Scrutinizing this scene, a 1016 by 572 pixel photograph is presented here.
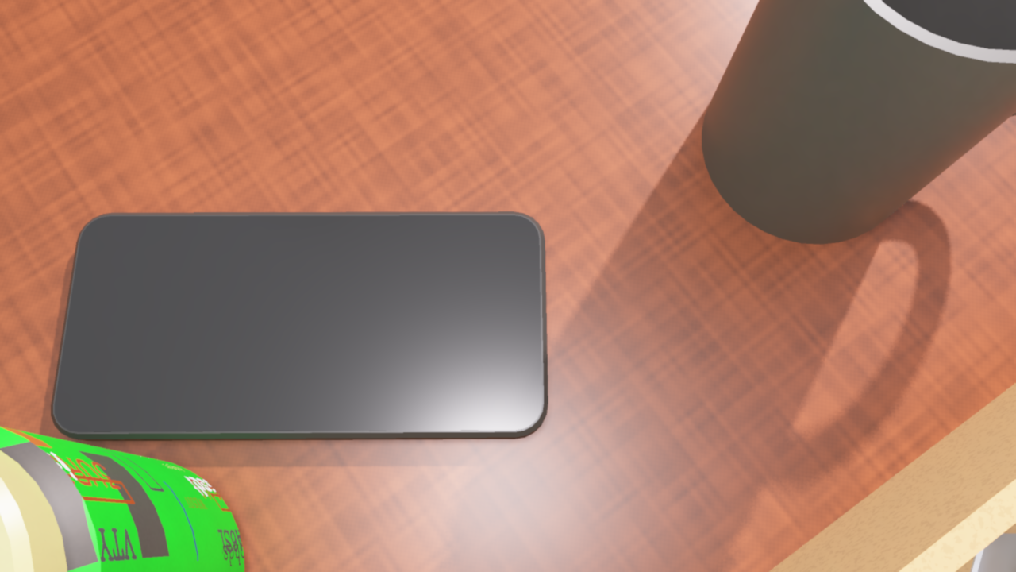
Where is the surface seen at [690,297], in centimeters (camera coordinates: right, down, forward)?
(6.0, 0.4, 27.0)

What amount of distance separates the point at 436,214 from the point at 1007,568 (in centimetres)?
19.7

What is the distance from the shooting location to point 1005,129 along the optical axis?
28.9cm

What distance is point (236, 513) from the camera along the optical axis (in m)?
0.250

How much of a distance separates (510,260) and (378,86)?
0.273 feet

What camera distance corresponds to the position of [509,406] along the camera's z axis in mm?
251

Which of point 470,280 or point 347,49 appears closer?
point 470,280

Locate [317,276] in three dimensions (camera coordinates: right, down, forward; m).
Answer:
(-0.061, -0.003, 0.263)

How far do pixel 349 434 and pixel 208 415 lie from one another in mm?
44

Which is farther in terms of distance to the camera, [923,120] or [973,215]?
[973,215]

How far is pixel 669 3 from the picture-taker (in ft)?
0.994

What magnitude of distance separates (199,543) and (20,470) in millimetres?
66

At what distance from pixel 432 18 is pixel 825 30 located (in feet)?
0.509

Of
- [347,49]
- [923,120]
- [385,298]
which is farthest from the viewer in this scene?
[347,49]

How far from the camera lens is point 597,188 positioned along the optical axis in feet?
0.923

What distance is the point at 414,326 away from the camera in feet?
0.848

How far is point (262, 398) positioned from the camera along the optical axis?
0.825ft

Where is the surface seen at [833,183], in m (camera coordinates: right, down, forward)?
(0.093, -0.029, 0.232)

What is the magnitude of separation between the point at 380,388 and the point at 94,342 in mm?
92

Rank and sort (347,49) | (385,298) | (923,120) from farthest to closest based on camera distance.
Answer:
(347,49), (385,298), (923,120)

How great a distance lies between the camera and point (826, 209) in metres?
0.248

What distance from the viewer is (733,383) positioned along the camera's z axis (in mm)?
262
